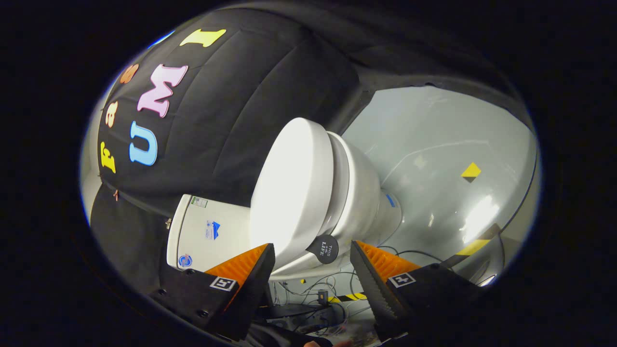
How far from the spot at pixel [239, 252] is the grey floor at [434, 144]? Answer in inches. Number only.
31.7
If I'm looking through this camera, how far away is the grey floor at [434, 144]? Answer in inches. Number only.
17.4
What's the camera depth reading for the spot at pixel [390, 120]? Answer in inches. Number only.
24.8
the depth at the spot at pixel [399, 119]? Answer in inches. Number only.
23.3
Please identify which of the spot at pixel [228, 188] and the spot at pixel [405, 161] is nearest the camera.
spot at pixel [405, 161]
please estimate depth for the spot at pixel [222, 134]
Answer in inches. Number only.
28.1
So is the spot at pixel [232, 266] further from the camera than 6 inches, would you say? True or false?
False.
